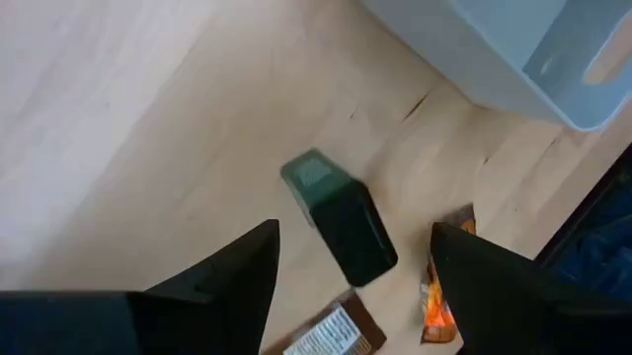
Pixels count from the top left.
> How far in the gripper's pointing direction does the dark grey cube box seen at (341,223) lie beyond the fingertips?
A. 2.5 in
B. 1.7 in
B.
